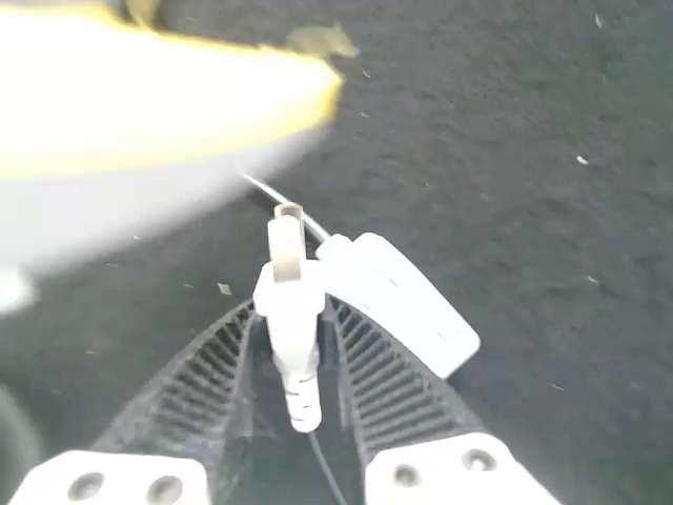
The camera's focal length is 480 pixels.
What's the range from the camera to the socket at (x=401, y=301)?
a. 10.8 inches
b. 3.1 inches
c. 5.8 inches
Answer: c.
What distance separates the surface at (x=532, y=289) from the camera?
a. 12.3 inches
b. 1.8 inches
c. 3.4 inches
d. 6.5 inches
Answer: d.
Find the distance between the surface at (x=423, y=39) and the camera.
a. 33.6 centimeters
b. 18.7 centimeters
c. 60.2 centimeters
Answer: b.
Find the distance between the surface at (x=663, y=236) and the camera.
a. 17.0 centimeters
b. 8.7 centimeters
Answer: a.
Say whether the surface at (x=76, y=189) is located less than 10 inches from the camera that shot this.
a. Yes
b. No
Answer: a.
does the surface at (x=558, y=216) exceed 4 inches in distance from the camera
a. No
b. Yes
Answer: b.
